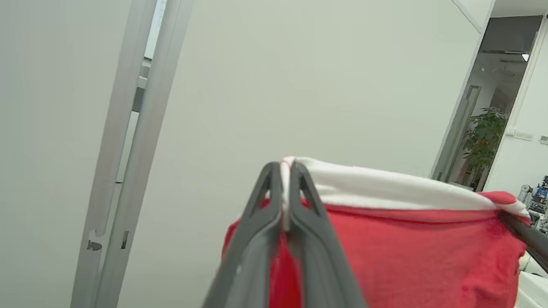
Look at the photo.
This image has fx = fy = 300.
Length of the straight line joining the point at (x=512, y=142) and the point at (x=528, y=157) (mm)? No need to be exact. Roughly 247 millimeters.
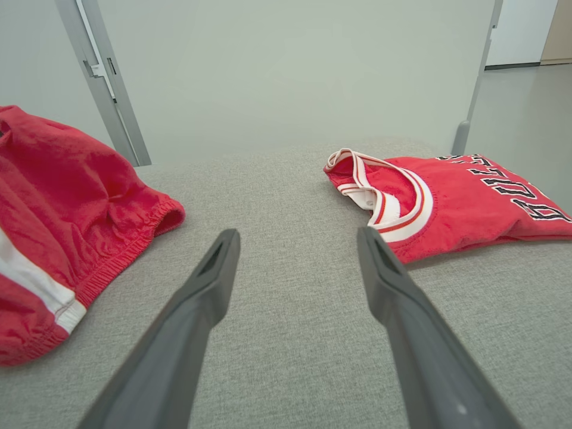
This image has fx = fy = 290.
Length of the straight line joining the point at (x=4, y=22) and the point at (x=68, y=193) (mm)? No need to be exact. Roughly 638 millimeters.
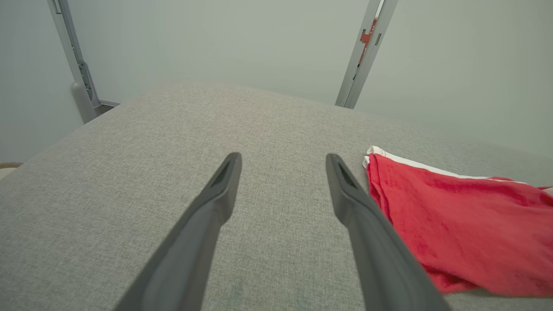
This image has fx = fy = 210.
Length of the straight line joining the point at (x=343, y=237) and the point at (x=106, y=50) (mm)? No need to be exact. Roughly 1002 millimeters.
